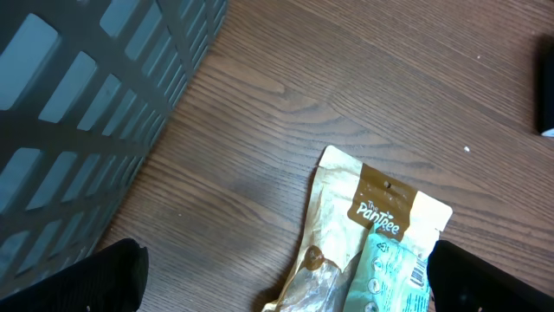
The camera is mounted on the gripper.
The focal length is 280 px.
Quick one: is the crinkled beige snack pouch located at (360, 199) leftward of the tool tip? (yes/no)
no
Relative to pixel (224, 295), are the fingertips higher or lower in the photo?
higher
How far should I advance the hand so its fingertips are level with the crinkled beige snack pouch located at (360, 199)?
6.4 inches
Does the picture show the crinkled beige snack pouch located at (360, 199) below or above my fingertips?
above
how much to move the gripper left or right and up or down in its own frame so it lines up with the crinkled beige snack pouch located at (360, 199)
3.2 inches right; 3.5 inches down
